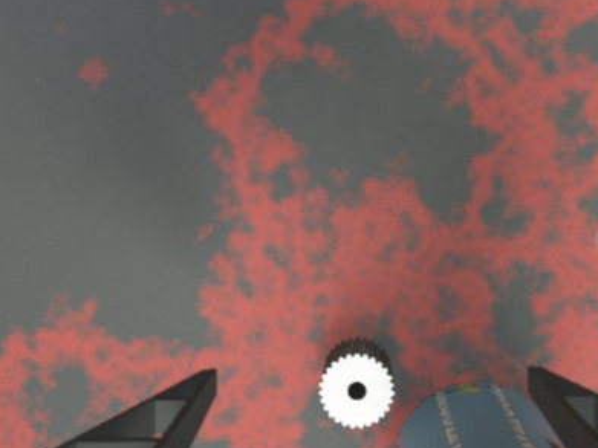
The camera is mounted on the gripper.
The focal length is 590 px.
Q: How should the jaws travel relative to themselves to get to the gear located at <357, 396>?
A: 0.4 centimeters to the left; 1.9 centimeters down; 3.5 centimeters forward.
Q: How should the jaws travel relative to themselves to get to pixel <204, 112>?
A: 5.2 centimeters to the left; 6.7 centimeters up; 4.9 centimeters forward.
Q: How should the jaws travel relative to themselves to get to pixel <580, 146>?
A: 6.7 centimeters to the right; 5.6 centimeters up; 4.6 centimeters forward.
